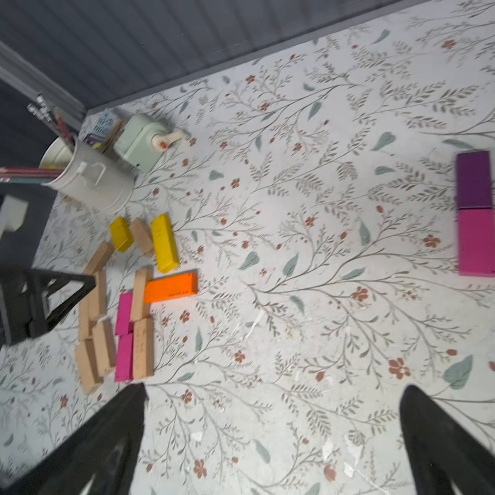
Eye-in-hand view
From the viewpoint of the camera, is the purple block at 474,189 to the right or left of the dark pink block at 125,300? Answer: right
Where the orange block at 180,286 is the reference, is the purple block at 474,189 right or left of it in the photo? Answer: right
Suppose the purple block at 474,189 doesn't move. Would the dark pink block at 125,300 have to travel farther from the camera or closer to the camera to reach it? Answer: closer
Picture the gripper moving 100 mm forward the way it points: would its fingertips end up short of the orange block at 180,286? Answer: Yes
quick one: in the image, would the purple block at 474,189 go down or up to get to the orange block at 180,286? Answer: down
Down or up in the picture: which way must the dark pink block at 125,300 go to end up at the purple block at 474,189? Answer: up
